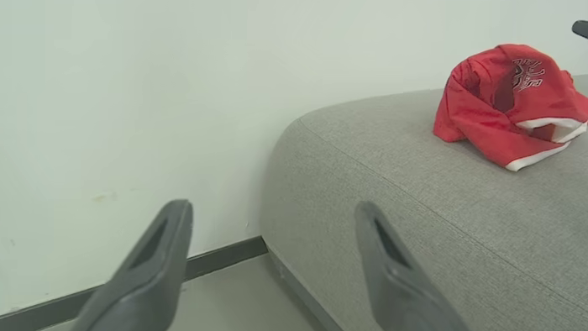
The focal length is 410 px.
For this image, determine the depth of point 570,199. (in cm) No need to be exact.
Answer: 45 centimetres
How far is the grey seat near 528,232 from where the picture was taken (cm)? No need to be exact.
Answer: 40 centimetres
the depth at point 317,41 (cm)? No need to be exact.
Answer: 69 centimetres
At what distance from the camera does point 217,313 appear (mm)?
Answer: 683 millimetres
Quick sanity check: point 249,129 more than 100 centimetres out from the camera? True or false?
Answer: false
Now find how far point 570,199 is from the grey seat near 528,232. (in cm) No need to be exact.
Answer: 9 centimetres
